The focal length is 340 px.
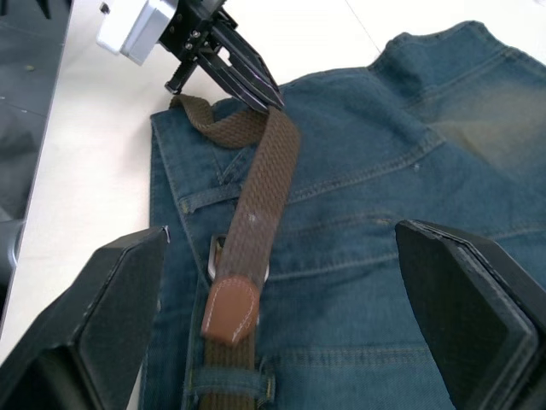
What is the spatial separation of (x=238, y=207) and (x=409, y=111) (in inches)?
9.41

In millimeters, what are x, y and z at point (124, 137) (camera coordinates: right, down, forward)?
(-134, -58, 305)

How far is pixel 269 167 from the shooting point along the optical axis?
0.23 meters

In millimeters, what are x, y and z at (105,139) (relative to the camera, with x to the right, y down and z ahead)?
(-151, -57, 304)

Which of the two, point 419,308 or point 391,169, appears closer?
point 419,308

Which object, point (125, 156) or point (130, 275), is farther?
point (125, 156)

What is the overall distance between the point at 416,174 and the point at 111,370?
11.43 inches

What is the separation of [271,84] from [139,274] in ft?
0.67

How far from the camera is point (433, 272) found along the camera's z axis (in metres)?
0.08

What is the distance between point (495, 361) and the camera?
59mm

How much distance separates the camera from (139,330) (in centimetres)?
7.8

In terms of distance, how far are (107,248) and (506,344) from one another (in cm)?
8.0

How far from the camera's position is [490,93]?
373 mm

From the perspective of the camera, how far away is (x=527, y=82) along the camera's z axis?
384 millimetres

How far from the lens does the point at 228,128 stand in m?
0.28

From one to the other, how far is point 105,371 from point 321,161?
268 millimetres

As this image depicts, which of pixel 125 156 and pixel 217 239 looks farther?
pixel 125 156

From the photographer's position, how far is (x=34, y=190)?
0.28m

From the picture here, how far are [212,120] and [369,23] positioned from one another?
290 mm

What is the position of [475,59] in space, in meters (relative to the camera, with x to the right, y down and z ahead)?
(0.245, -0.172, 0.400)

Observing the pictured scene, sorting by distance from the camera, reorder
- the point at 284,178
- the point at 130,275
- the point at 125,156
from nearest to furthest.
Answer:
the point at 130,275, the point at 284,178, the point at 125,156

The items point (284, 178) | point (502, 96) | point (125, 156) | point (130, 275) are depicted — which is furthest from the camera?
point (502, 96)

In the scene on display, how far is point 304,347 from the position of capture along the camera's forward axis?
220 millimetres
